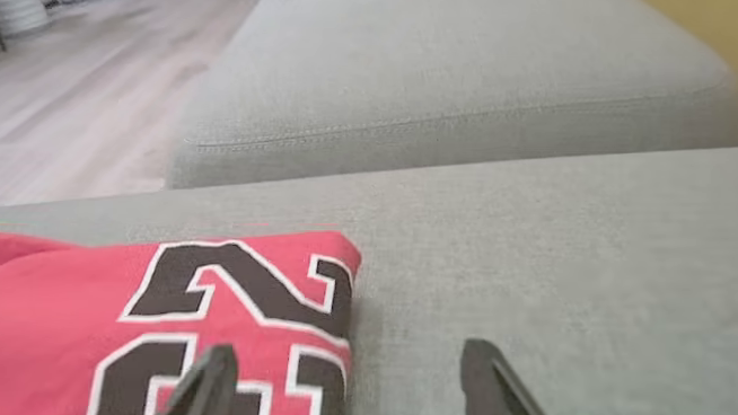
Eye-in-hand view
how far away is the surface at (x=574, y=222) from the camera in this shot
10.3 inches
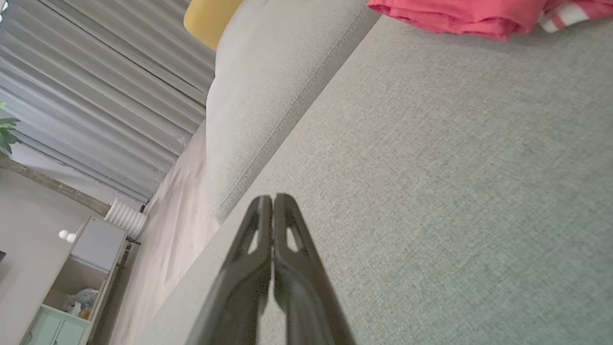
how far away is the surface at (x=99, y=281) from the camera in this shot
100.1 inches
